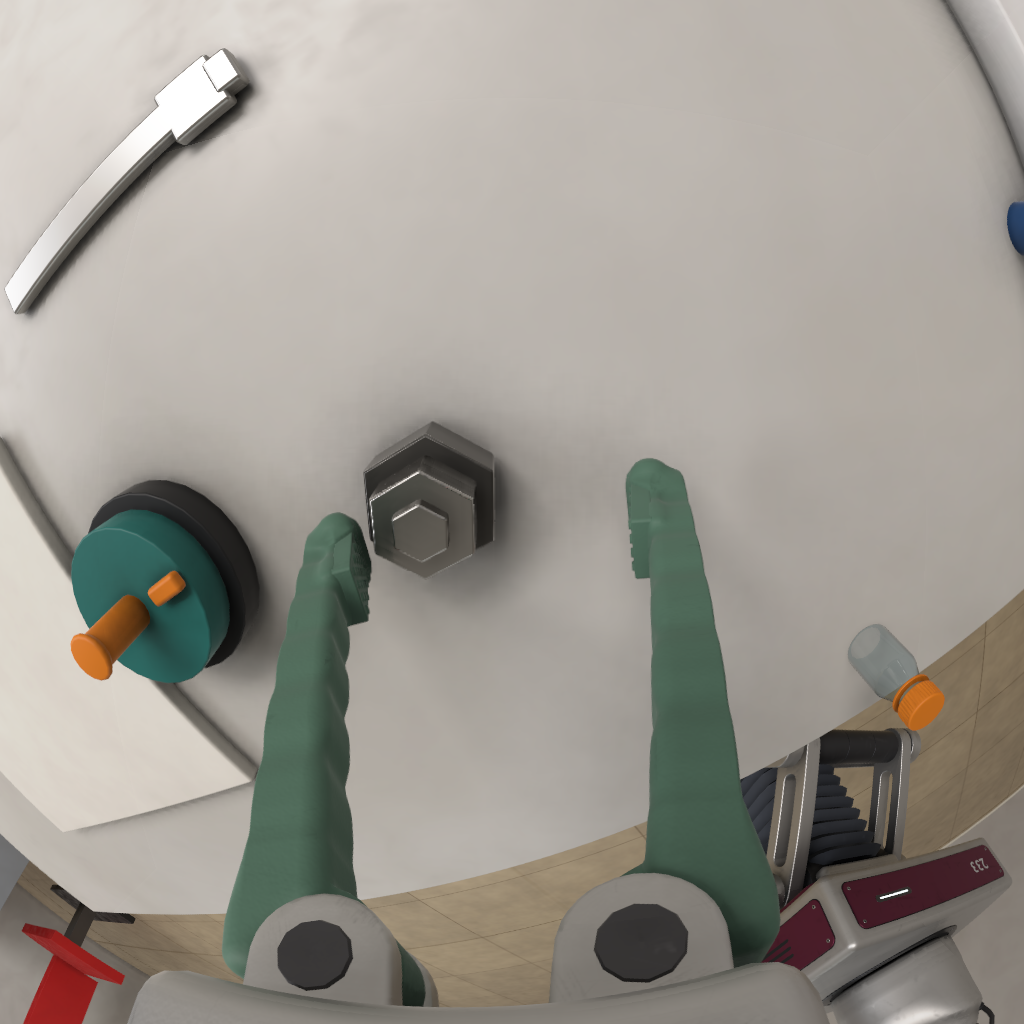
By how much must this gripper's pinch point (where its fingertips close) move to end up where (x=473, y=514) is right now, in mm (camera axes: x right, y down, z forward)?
(-6, -2, -10)

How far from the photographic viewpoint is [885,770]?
0.516m

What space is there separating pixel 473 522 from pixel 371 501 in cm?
3.3

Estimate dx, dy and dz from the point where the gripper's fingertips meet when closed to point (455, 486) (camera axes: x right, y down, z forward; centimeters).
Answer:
(-1.2, -1.1, -1.1)

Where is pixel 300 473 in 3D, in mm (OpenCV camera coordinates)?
(-84, -15, 197)

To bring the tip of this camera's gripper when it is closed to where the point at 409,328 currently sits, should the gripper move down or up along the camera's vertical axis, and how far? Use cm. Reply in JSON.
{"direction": "up", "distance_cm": 6.8}

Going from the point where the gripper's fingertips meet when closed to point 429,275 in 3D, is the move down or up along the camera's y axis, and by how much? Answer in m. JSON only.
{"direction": "up", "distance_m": 0.086}

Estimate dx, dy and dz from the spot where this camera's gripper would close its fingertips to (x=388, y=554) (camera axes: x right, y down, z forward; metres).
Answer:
(-0.034, 0.011, -0.007)

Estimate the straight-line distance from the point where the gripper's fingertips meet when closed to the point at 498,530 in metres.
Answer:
0.035

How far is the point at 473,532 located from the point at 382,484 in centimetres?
3.4

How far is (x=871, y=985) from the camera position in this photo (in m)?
0.269

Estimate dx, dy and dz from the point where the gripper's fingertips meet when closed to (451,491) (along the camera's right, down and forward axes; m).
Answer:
(-0.013, -0.009, -0.014)

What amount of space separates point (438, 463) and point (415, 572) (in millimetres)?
37

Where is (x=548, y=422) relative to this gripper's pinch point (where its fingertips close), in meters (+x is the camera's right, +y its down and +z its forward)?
(0.019, -0.036, 0.019)

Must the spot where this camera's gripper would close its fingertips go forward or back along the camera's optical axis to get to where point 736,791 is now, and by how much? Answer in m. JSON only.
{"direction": "back", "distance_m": 0.117}

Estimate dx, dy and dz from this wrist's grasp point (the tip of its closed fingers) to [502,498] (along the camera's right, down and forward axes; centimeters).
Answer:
(0.2, -0.8, 3.0)

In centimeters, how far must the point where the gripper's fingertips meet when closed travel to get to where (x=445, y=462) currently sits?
2.5

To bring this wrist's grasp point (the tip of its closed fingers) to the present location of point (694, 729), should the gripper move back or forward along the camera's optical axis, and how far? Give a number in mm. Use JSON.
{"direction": "back", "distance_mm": 106}

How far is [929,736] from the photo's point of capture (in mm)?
1556

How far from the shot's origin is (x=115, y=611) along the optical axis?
162mm
